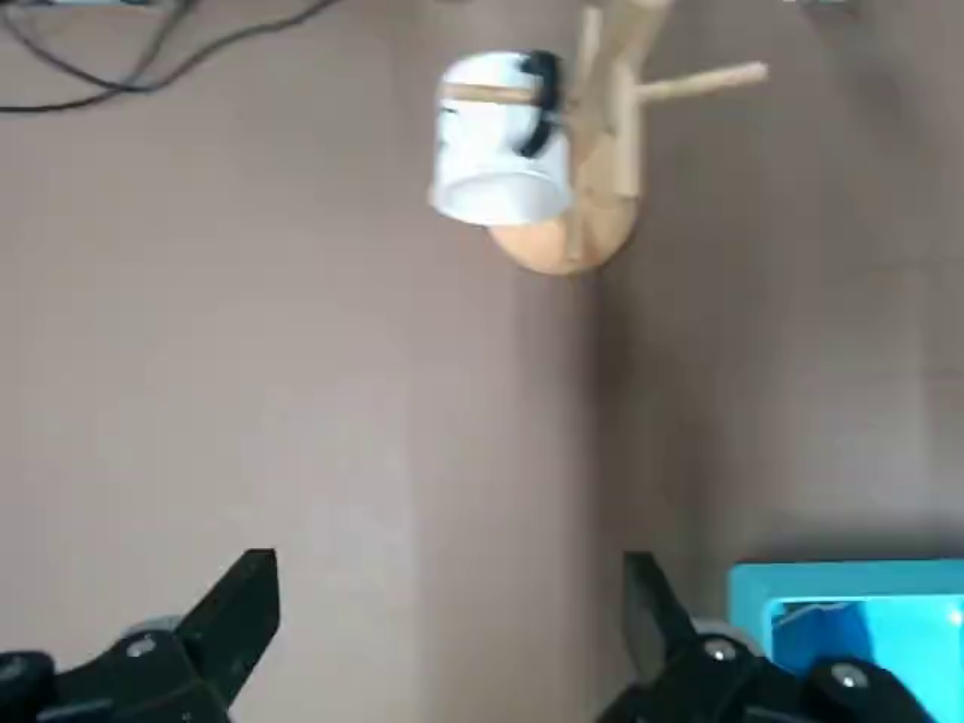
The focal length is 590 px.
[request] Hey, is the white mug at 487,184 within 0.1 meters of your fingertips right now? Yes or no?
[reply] No.
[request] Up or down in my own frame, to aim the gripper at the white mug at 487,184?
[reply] Up.
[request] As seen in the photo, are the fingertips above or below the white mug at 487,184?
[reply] Below.
